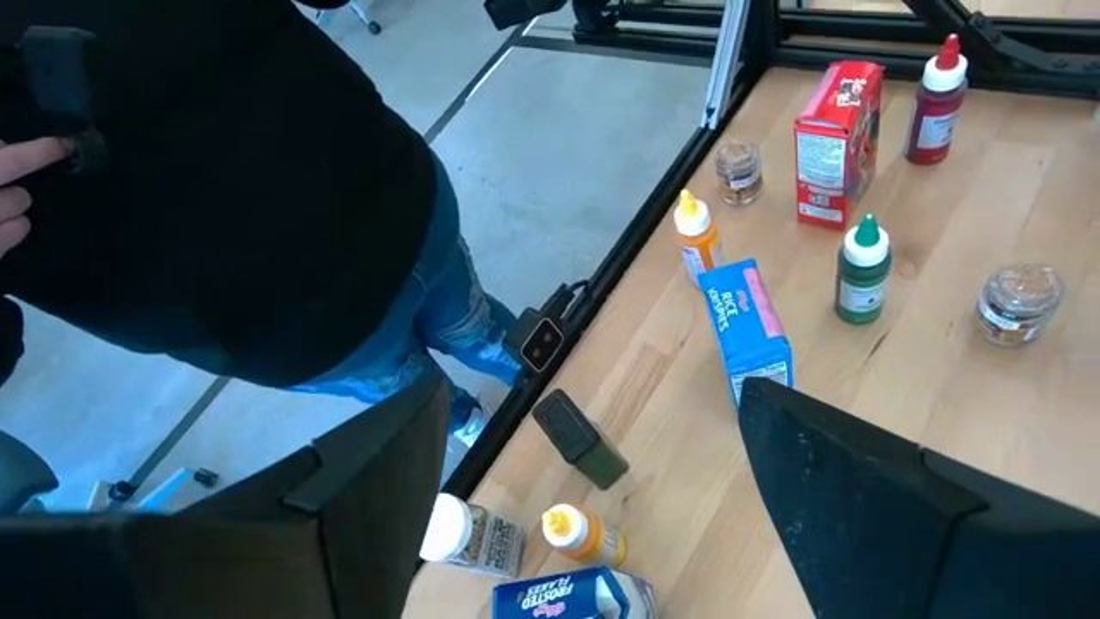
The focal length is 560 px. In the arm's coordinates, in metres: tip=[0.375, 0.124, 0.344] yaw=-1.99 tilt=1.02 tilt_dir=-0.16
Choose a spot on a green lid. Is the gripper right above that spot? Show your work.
Green lid: at (868, 226)
Where the gripper would land: (759, 609)
Gap right in the image ≈ 0.124 m
Gap up in the image ≈ 0.213 m
Image right, in the arm's axes = (cos(yaw), sin(yaw)) = (cos(-1.99), sin(-1.99)) = (-0.407, -0.913)
Image up, in the arm's axes = (-sin(yaw), cos(yaw)) = (0.913, -0.407)
Move = gap right · image right + gap up · image up = 0.124 · (-0.407, -0.913) + 0.213 · (0.913, -0.407) = (0.144, -0.200) m
New position = tip + move = (0.375, 0.124) + (0.144, -0.200) = (0.519, -0.076) m
Distance to move = √(0.144² + (-0.200)²) = 0.246 m
Lined up (within 0.02 m)? 0.246 ≥ 0.02, so no
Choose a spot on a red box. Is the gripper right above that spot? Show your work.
Red box: at (837, 119)
Where the gripper would land: (759, 609)
Gap right in the image ≈ 0.129 m
Gap up in the image ≈ 0.305 m
Image right, in the arm's axes = (cos(yaw), sin(yaw)) = (cos(-1.99), sin(-1.99)) = (-0.407, -0.913)
Image up, in the arm's axes = (-sin(yaw), cos(yaw)) = (0.913, -0.407)
Move = gap right · image right + gap up · image up = 0.129 · (-0.407, -0.913) + 0.305 · (0.913, -0.407) = (0.226, -0.242) m
New position = tip + move = (0.375, 0.124) + (0.226, -0.242) = (0.601, -0.118) m
Distance to move = √(0.226² + (-0.242)²) = 0.331 m
Lined up (within 0.02 m)? 0.331 ≥ 0.02, so no
